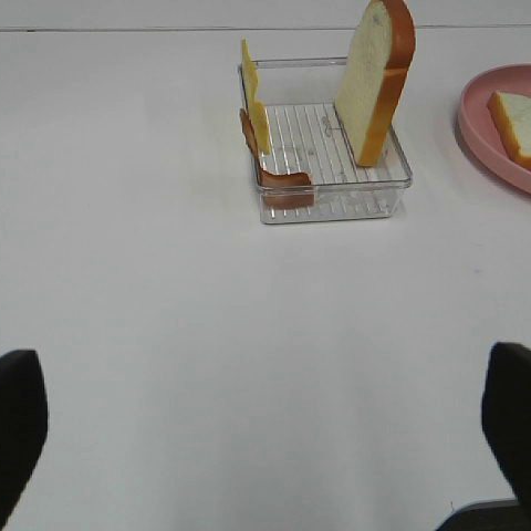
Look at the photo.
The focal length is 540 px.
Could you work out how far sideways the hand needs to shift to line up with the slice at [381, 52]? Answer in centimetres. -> Right by 10.5 centimeters.
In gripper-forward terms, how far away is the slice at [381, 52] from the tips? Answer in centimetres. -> 39.2 centimeters.
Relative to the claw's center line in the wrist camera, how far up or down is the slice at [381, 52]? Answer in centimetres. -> Up by 5.7 centimeters.
